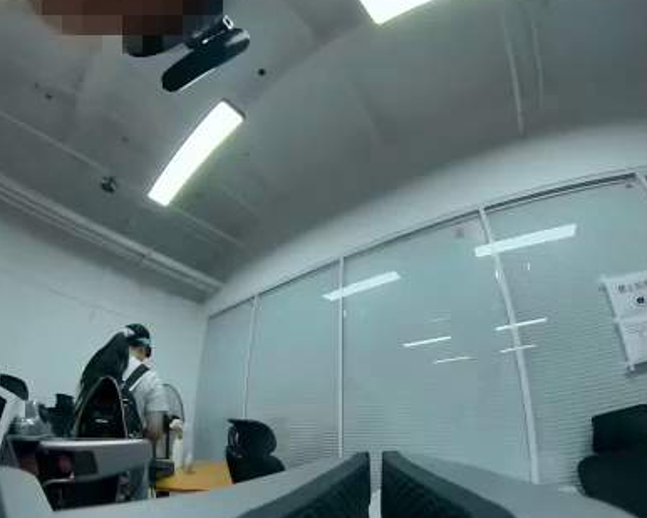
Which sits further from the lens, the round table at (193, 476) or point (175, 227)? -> Point (175, 227)
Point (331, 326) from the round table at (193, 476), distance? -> 1.58 meters
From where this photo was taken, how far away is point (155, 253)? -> 3.05 meters
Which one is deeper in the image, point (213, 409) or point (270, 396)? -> Point (213, 409)
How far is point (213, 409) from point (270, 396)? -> 1.09 meters
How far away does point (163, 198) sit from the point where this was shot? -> 2.43 meters
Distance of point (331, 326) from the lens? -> 1.96 meters
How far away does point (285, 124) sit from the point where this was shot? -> 2.75 meters
